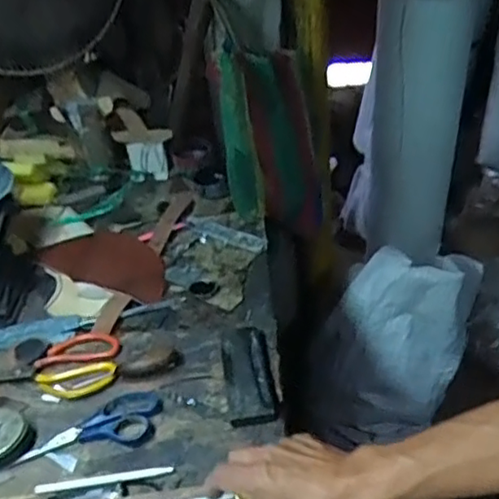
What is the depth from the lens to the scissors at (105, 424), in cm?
71.3
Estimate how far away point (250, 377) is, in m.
0.742
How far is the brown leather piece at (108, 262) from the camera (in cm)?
97.6
